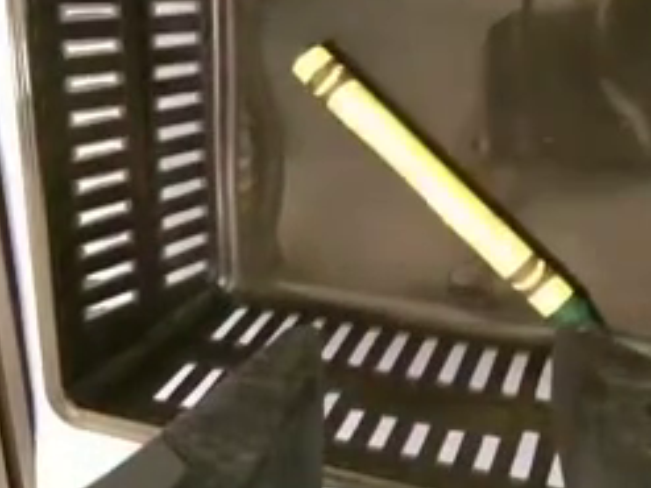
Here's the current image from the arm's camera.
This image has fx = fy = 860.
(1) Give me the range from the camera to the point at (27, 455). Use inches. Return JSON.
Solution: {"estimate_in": 10.9}
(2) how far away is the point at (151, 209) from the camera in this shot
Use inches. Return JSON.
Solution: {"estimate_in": 7.8}
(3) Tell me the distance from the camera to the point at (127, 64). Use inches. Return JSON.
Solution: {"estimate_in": 7.3}
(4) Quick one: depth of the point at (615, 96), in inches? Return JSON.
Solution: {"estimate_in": 6.7}
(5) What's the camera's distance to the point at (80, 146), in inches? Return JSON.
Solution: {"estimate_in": 7.0}
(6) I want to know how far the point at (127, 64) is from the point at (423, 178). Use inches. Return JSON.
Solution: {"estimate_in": 2.7}
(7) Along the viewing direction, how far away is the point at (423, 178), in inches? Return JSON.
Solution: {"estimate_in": 7.4}
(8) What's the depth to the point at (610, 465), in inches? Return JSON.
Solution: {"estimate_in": 3.5}
